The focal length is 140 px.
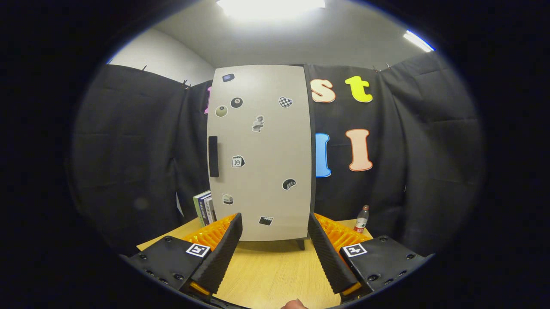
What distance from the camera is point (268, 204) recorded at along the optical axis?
0.415 m

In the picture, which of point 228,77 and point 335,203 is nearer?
point 228,77

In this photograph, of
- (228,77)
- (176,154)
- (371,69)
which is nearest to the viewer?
(228,77)

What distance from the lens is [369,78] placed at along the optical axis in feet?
2.454

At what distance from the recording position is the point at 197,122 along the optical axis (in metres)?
1.076

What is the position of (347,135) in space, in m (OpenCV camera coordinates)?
(0.445, -0.181, 0.826)

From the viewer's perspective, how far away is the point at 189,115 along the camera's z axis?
1.087 meters

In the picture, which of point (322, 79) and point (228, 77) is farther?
point (322, 79)

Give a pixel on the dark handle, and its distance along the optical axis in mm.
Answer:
(213,156), 391 mm

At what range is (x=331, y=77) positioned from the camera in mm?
840

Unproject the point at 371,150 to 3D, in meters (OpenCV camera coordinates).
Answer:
(0.615, -0.074, 0.785)

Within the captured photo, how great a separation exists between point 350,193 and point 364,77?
1023 millimetres

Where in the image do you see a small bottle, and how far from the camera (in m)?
[362,219], 0.609 m

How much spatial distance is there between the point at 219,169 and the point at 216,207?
147mm

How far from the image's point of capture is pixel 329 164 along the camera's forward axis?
0.860 m

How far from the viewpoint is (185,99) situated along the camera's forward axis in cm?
110.6

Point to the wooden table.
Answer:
(266, 270)

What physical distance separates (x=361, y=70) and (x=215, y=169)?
50.72 inches

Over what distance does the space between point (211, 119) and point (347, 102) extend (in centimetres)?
86.6

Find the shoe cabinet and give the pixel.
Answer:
[262, 150]

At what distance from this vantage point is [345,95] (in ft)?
2.686
